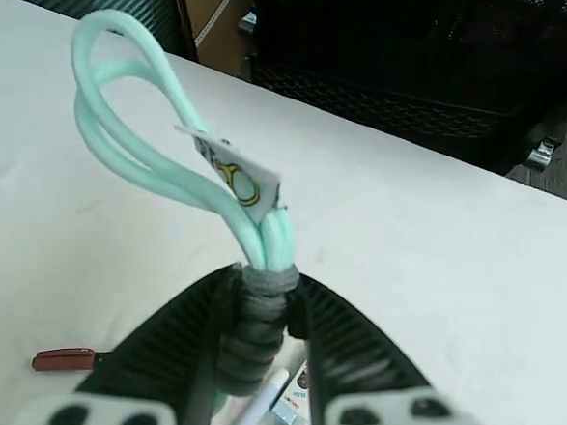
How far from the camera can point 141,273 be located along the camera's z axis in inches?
13.67

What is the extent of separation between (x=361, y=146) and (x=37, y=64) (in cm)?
34.7

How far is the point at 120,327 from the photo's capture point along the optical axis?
0.324 metres

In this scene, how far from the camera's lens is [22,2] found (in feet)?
1.642

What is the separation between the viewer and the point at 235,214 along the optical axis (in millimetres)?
124

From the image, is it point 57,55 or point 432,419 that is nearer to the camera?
point 432,419

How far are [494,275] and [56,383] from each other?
35.0cm

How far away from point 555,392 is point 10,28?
627 mm

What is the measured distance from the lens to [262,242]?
126 mm

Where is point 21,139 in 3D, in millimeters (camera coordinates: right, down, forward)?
(-242, -67, 404)

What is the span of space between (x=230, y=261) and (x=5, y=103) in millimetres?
277

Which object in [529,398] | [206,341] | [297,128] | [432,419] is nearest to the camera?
[432,419]

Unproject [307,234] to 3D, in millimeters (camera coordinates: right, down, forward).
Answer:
(21, 19, 380)

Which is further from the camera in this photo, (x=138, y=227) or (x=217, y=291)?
(x=138, y=227)

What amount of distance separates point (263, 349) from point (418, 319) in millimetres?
251

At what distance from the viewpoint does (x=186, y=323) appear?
10.7 cm

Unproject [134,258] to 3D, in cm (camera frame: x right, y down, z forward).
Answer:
(-12.0, 3.7, 35.4)

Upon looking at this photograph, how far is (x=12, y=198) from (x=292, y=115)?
0.267 meters

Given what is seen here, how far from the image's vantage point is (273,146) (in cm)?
42.7

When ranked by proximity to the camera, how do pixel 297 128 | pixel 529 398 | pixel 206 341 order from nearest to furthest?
pixel 206 341 → pixel 529 398 → pixel 297 128

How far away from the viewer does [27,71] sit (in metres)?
0.447

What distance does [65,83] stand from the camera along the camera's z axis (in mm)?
444

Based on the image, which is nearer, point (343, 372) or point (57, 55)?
point (343, 372)
